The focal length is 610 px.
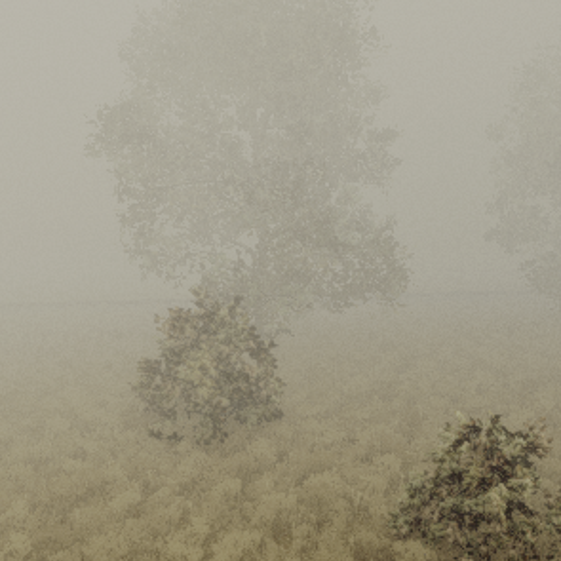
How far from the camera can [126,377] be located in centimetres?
1965

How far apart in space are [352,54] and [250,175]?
22.7 ft

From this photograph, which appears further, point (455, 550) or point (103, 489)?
point (103, 489)

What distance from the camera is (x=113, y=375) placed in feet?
73.8

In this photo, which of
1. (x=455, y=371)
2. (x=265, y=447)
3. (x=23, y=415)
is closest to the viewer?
(x=265, y=447)

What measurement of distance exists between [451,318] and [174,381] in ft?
83.4

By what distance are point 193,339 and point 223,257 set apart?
943 cm

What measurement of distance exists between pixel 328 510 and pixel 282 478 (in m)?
1.88

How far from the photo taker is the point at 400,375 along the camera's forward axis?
68.1ft

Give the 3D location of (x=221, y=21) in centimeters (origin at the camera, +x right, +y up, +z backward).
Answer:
(-243, 1072, -2413)

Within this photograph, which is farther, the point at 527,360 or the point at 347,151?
the point at 347,151

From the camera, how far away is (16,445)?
1409 centimetres

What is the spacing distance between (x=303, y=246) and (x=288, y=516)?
13.7 metres

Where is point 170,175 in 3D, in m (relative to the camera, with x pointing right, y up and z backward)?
(-4.69, 4.53, -25.51)

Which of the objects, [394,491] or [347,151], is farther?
[347,151]

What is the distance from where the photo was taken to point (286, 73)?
2321cm

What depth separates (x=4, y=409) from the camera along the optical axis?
57.2 feet

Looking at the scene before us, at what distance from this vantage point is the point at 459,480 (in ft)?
29.5

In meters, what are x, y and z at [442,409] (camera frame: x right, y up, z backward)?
(4.20, -3.28, -16.31)

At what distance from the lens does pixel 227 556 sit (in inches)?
358

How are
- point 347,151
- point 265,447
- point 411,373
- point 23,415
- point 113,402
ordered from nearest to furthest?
point 265,447, point 23,415, point 113,402, point 411,373, point 347,151

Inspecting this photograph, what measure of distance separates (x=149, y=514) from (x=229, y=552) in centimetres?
228

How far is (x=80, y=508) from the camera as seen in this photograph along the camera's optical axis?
11.3 metres
